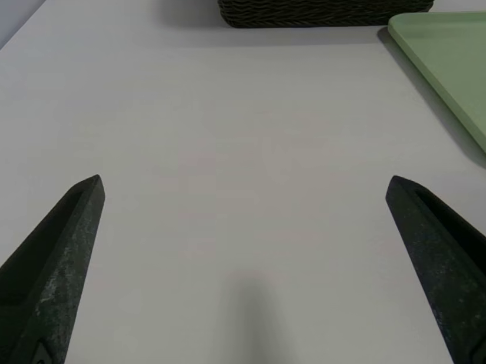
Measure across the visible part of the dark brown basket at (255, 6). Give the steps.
True size: about 23.1 cm
Opposite edges: (220, 7), (430, 7)
Apparent size = 430 - 220 = 210 px
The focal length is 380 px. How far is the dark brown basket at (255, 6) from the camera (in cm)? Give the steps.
Depth = focal length * true size / apparent size = 380 * 23.1 / 210 = 41.8 cm
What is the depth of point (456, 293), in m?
0.084
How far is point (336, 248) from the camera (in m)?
0.217
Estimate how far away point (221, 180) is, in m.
0.260
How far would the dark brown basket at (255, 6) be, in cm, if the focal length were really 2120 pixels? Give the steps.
Depth = focal length * true size / apparent size = 2120 * 23.1 / 210 = 233.2 cm
